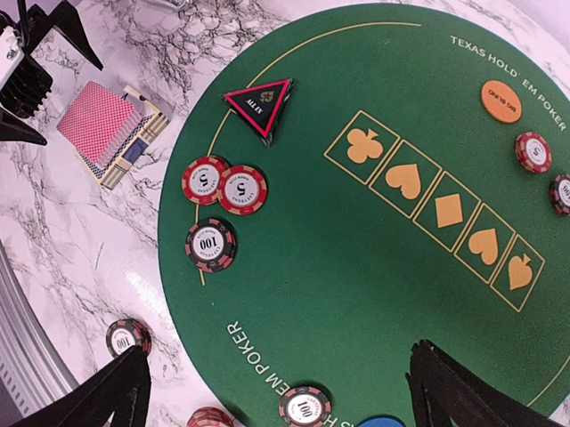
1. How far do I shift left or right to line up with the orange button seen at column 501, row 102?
Right: 8.8in
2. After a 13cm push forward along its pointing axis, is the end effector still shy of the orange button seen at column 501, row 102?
Yes
